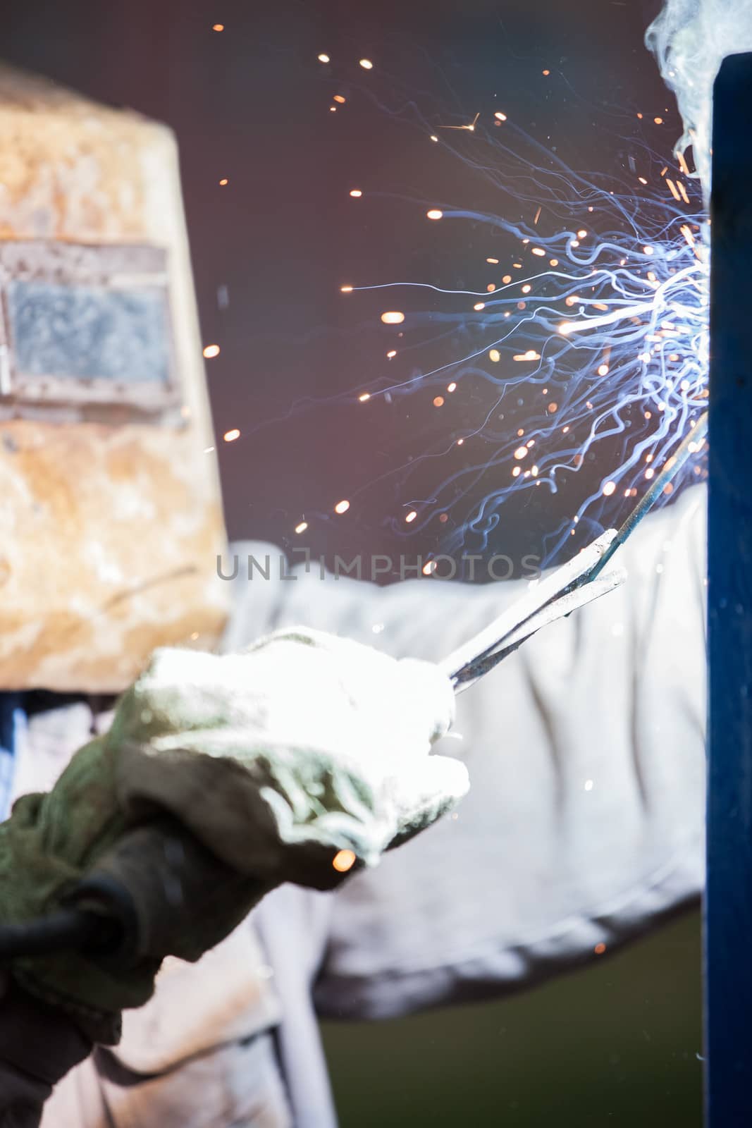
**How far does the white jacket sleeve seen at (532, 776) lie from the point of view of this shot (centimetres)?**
About 87.2 centimetres.

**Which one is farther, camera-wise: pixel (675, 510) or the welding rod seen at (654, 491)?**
Pixel (675, 510).

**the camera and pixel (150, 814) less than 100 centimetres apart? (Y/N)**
Y

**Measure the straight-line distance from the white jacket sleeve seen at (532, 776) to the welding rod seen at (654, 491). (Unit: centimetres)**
The distance is about 19.3 centimetres.

